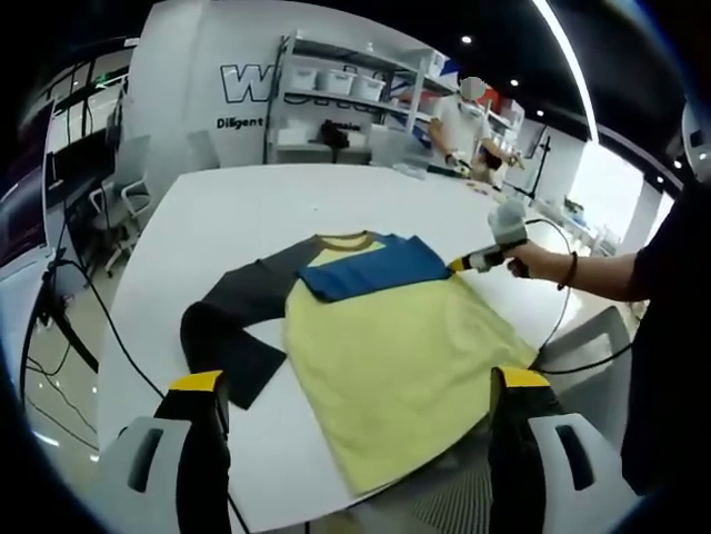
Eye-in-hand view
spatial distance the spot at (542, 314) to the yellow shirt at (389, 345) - 389 millimetres
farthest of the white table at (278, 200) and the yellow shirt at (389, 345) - the white table
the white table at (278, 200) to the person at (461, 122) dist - 1529 millimetres
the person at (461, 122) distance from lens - 1399 millimetres
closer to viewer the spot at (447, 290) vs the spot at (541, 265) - the spot at (541, 265)
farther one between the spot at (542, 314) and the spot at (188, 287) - the spot at (542, 314)
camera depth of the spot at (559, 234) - 1138 millimetres
